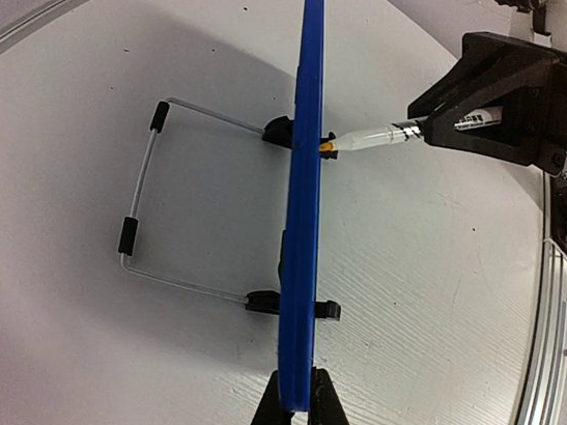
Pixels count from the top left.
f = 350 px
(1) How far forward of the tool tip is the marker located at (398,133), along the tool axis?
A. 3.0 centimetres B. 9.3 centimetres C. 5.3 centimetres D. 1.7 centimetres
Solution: B.
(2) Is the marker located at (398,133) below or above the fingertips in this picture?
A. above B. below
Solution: A.
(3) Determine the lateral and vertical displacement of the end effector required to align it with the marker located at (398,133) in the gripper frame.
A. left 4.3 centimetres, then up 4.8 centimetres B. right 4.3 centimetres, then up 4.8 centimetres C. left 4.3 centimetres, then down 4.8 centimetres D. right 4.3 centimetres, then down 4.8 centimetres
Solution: B.
